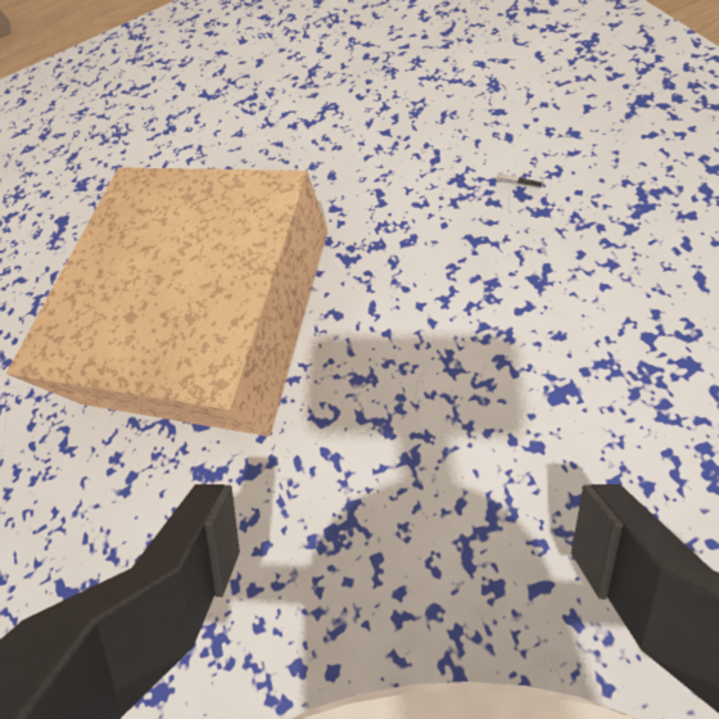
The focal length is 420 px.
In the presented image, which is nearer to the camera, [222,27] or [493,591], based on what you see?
[493,591]

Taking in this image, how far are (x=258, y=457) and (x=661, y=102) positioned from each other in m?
0.25

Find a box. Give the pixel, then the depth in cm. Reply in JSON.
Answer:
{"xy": [182, 297], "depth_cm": 15.5}

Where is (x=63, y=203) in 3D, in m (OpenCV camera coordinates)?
(-0.172, -0.091, 0.246)

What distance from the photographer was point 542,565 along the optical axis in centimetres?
13.5

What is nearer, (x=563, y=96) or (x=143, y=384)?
(x=143, y=384)

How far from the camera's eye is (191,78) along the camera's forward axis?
10.86 inches

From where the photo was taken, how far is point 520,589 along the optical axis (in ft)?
0.44

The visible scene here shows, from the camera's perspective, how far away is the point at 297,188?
0.551 ft

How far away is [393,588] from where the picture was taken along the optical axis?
14.0 cm

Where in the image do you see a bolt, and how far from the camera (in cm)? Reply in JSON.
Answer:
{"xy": [516, 180], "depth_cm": 19.5}

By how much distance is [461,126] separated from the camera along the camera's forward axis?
21.9 cm

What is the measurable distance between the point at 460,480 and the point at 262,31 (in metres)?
0.31

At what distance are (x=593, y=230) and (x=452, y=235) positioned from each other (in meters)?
0.06

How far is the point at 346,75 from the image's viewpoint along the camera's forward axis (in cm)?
25.1

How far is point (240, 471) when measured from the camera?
0.539ft

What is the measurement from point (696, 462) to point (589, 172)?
0.430ft

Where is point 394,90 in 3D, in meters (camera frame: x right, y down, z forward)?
(0.020, -0.151, 0.239)

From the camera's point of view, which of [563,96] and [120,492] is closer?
[120,492]
